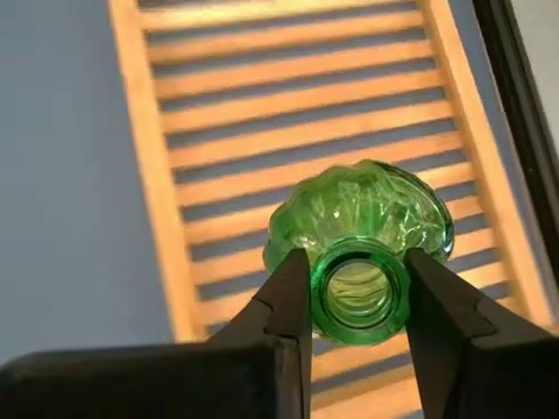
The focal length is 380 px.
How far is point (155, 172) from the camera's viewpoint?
0.829ft

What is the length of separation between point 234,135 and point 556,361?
0.835 ft

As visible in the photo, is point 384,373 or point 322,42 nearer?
point 384,373

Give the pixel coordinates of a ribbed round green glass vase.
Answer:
[360, 234]

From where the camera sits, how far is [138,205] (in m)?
0.266

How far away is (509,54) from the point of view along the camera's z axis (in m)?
0.296

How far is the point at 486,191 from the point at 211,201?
20.3 centimetres

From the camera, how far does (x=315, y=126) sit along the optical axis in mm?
282

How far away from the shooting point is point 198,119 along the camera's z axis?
0.276 meters

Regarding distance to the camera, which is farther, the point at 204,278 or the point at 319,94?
the point at 319,94

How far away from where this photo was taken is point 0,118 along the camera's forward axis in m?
0.270

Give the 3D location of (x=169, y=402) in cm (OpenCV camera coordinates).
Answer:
(-1.1, 1.9, 3.9)

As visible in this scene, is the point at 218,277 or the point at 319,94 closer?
the point at 218,277

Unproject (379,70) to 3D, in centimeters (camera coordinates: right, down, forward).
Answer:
(7.9, -11.1, 29.6)

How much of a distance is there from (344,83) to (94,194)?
0.196 meters

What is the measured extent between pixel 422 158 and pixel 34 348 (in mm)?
292

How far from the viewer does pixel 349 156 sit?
280 mm

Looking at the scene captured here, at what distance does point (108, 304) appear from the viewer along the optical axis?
0.253 metres
